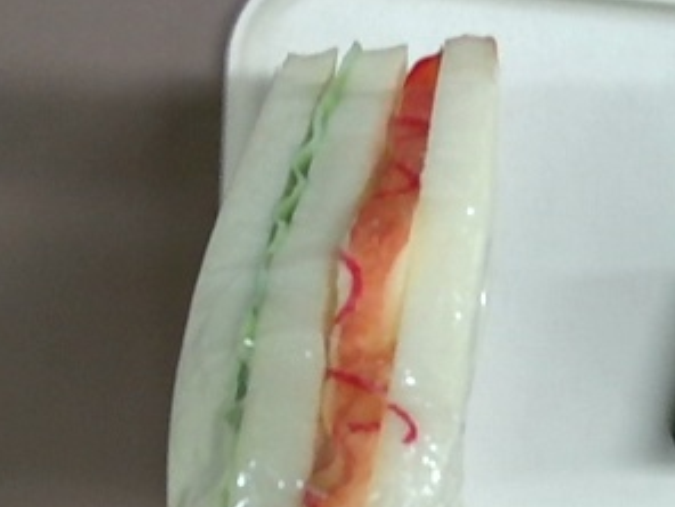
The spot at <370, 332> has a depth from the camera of 137 mm.
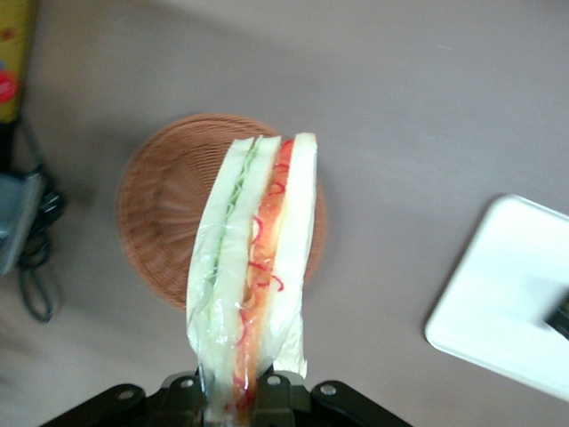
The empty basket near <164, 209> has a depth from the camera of 520 mm.
